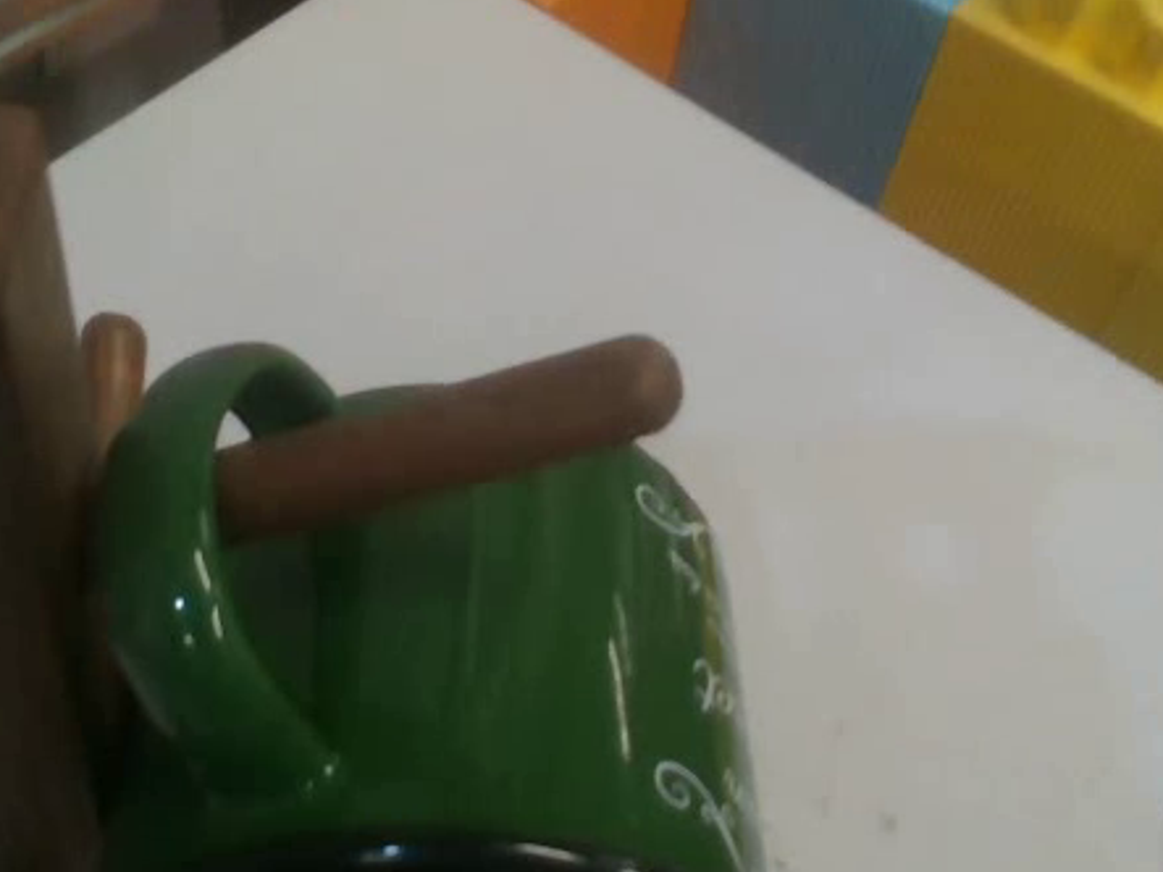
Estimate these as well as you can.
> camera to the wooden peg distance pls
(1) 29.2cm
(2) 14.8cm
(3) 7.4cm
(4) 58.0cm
(2) 14.8cm
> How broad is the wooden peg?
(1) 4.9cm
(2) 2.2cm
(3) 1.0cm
(3) 1.0cm
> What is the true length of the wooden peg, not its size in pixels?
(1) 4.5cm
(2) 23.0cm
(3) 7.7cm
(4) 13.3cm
(1) 4.5cm
